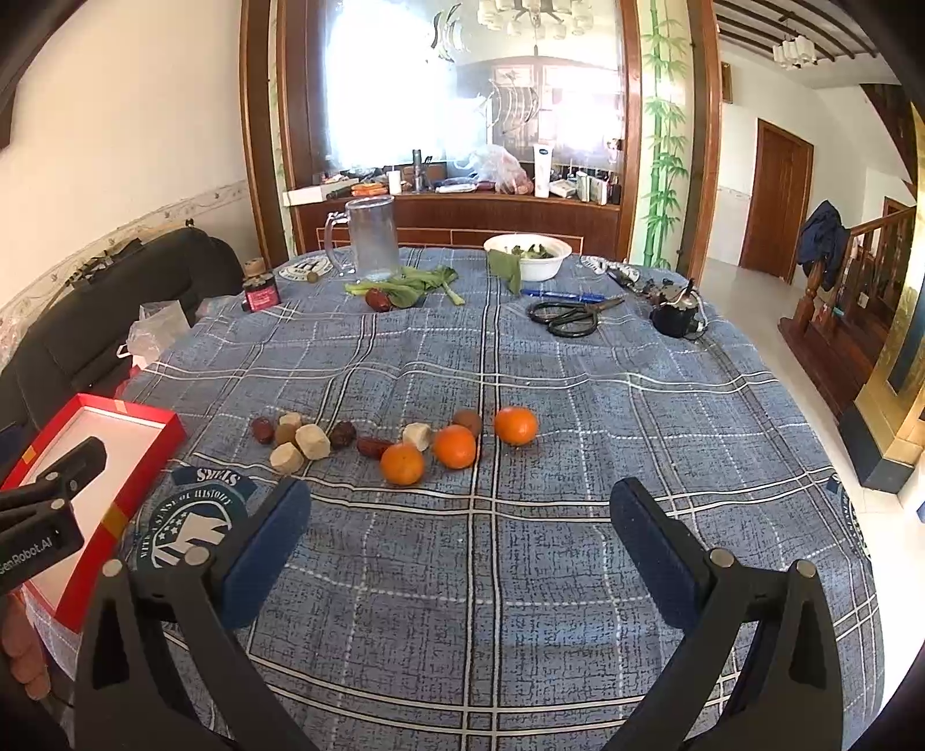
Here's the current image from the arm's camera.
The vertical direction in the picture that takes the small brown fruit near [370, 447] to the white bowl near [535, 270] is up.
Measured against the white bowl near [535, 270], the small brown fruit near [370, 447] falls to the left in the image.
toward the small brown fruit near [370, 447], the camera-relative depth direction for the white bowl near [535, 270]: closer
Pushing the white bowl near [535, 270] to the orange fruit near [454, 444] moves it, in depth from the camera, closer
Sliding the white bowl near [535, 270] over to the orange fruit near [454, 444] would move it in the image in this vertical direction: down.
